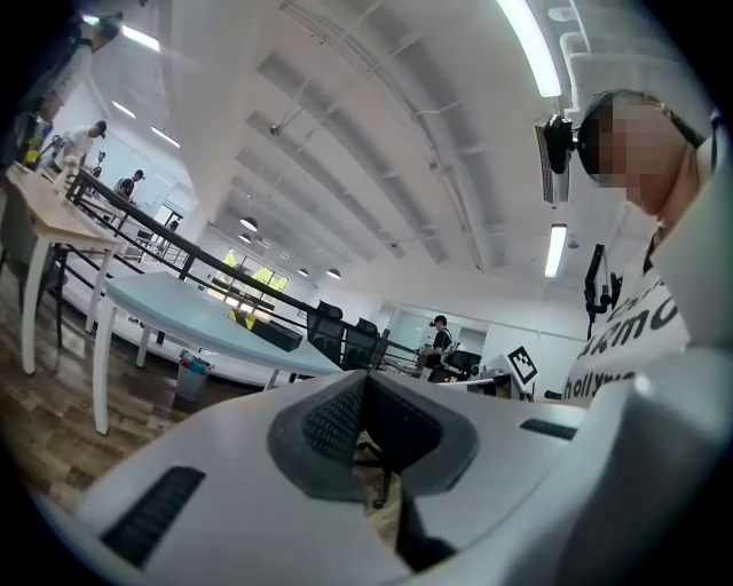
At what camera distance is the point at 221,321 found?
2.444ft

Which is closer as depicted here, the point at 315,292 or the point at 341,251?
the point at 341,251

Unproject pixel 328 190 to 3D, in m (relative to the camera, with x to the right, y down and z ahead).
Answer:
(-0.915, -2.393, 3.754)

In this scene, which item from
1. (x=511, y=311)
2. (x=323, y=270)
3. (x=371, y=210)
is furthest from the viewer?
(x=323, y=270)

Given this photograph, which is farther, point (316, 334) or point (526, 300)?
point (526, 300)

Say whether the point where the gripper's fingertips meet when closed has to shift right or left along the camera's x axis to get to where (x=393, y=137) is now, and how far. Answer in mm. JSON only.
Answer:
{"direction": "right", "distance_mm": 397}

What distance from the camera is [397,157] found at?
241.1 cm

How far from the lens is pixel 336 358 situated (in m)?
1.714

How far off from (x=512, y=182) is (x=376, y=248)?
14.379ft

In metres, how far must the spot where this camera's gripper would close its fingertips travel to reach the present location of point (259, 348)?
0.796

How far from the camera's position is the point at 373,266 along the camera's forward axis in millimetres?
6638

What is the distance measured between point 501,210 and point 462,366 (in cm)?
260.1

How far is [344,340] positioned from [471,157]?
2.945 m

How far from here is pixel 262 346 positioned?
0.743 meters

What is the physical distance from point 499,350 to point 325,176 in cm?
536.9

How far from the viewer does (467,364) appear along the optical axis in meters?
1.345

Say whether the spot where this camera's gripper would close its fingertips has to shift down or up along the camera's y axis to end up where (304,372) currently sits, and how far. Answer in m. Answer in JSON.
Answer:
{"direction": "down", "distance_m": 0.375}

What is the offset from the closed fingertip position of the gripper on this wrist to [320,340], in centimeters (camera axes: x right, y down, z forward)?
(-47.6, 45.4, 157.1)

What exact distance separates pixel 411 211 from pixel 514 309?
121.04 inches

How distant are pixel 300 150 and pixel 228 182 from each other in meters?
3.466

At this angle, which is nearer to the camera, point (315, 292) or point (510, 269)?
point (510, 269)

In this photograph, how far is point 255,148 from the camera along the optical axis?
312.2 cm

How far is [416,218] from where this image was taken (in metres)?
3.660

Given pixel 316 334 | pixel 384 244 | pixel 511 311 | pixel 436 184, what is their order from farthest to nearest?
pixel 384 244 > pixel 511 311 > pixel 436 184 > pixel 316 334

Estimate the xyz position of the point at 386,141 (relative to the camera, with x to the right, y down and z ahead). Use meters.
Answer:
(0.313, -2.330, 2.197)

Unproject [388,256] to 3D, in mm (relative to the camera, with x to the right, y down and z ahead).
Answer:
(821, -1235, 6256)

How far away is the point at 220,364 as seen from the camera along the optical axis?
134.5 cm
